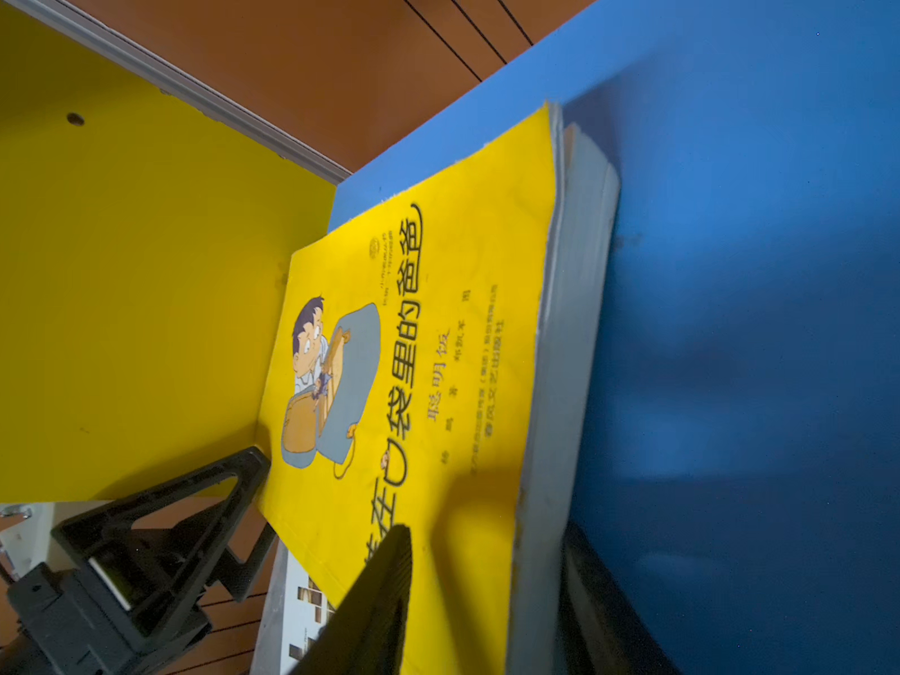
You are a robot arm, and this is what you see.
Prompt: In the image from the wrist camera, what shift lines the gripper up on the yellow book at (422, 350)? I need it in mm.
Response: 18 mm to the left, 27 mm up

Prompt: Ignoring left-right and up-down, how far ahead of the fingers along the tool axis is the yellow book at (422, 350)? I need it in mm.
Response: 44 mm

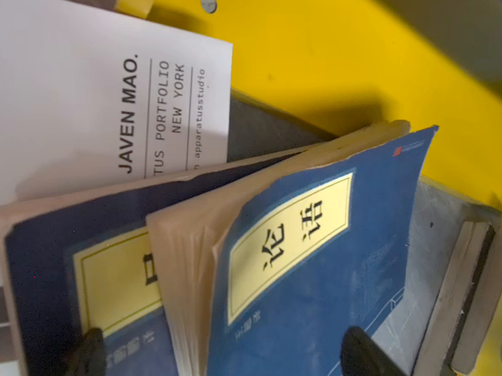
Prompt: Ignoring left-right and up-down, how far ahead of the fingers along the tool axis is the yellow label at (294, 246)? I need it in mm.
Response: 50 mm

